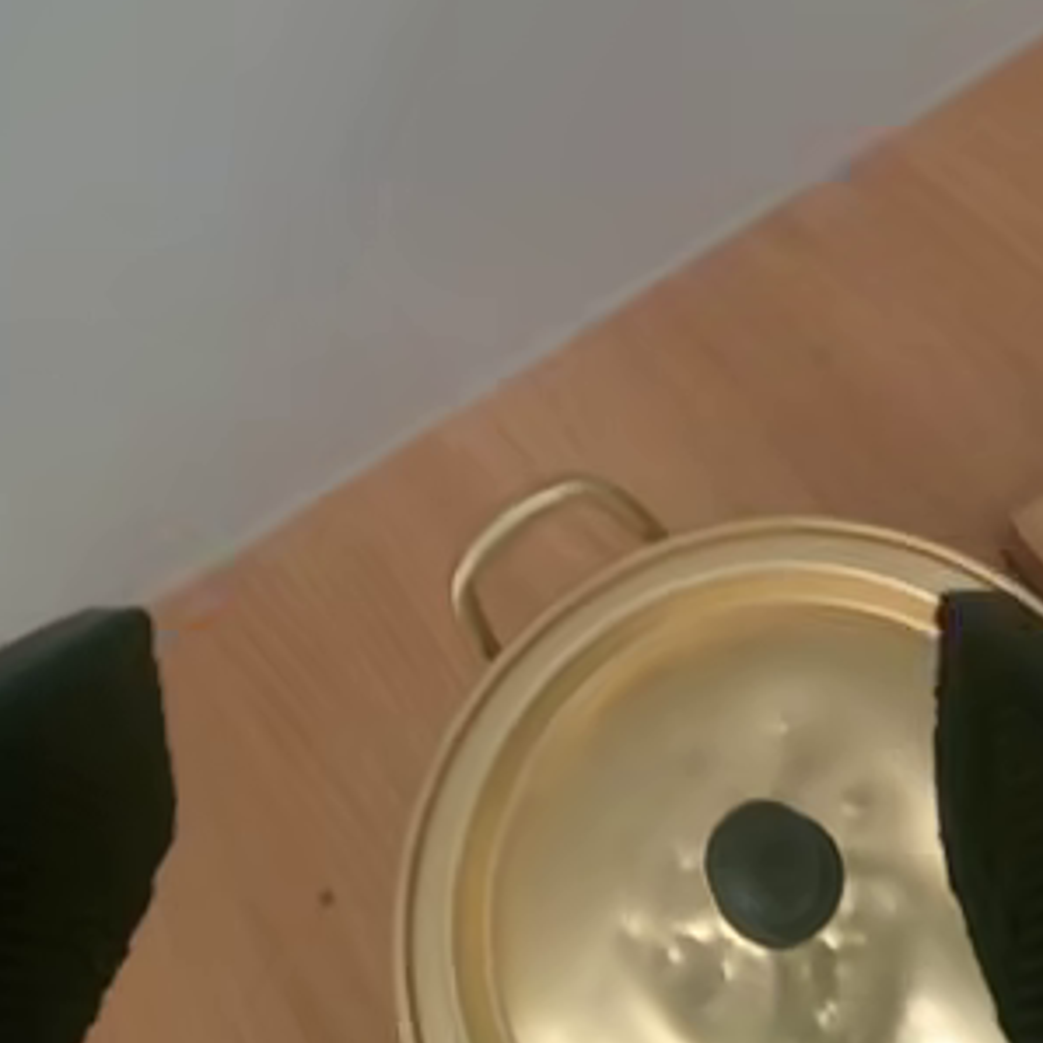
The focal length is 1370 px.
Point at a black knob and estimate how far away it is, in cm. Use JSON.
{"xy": [771, 859], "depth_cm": 26.7}
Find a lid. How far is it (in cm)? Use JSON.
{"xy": [687, 953], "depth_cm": 28.8}
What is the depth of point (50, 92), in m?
0.294
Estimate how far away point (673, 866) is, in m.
0.299
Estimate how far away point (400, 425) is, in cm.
44.7
